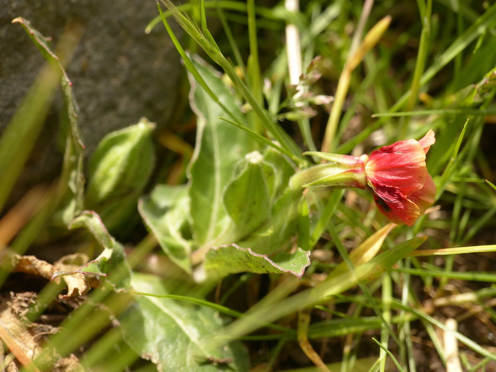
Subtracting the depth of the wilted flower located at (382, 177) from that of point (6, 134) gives 0.03 m.
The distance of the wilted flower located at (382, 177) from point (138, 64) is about 0.10 m.
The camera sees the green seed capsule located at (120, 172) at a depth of 0.19 m.
